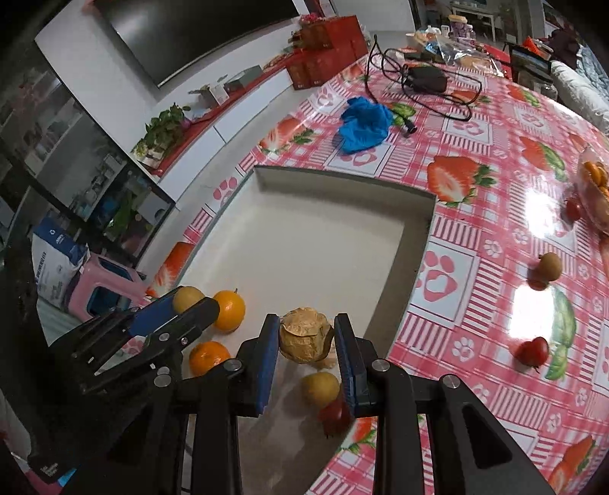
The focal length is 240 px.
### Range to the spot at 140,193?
Somewhere near 114.5 cm.

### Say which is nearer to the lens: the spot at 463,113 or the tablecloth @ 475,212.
The tablecloth @ 475,212 is in front.

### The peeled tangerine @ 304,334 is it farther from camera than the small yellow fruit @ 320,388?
no

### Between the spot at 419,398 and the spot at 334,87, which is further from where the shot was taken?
The spot at 334,87, it's more distant.

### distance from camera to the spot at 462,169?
Its depth is about 21.2 cm.

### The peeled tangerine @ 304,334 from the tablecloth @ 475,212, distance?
19.9 cm or so.

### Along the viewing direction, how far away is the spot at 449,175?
Maybe 21.4 cm.

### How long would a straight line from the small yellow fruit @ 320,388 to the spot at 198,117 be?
Approximately 190.7 cm.

